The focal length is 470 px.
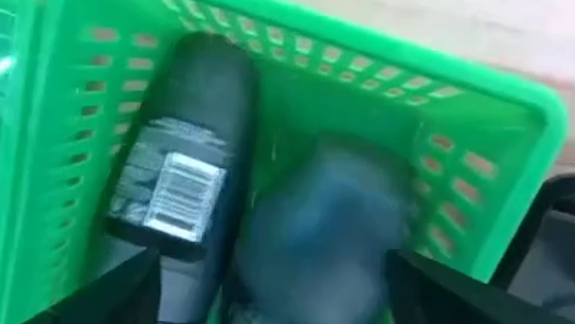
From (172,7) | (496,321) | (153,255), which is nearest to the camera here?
(496,321)

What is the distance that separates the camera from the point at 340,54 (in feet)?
0.358

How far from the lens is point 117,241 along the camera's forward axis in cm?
13.1

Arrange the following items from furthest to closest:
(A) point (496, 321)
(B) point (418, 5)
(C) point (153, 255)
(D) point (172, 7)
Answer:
(B) point (418, 5) → (D) point (172, 7) → (C) point (153, 255) → (A) point (496, 321)

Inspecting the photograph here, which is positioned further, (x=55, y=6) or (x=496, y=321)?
(x=55, y=6)

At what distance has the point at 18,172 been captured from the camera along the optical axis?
108 mm

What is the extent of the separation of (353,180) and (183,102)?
5.2 cm

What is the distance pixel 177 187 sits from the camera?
0.428 ft

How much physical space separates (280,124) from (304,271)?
0.174 feet

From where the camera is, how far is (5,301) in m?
0.117

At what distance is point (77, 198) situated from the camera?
5.12 inches

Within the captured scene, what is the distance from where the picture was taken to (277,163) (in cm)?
16.2

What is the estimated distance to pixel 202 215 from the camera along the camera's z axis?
13.2cm

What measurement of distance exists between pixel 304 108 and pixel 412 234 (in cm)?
5.3

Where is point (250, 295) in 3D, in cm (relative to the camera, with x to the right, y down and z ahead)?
(-1.1, 3.9, 13.5)

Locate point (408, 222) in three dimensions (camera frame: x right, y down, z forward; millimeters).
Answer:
(32, 16, 129)

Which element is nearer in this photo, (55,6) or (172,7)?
(55,6)

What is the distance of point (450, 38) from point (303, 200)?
0.073 meters

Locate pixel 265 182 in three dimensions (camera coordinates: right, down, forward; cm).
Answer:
(-0.8, 0.7, 16.3)

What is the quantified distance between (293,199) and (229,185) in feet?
0.070

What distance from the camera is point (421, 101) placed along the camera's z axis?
0.139 metres

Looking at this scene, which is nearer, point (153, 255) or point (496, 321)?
point (496, 321)

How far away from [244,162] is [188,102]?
0.080 ft
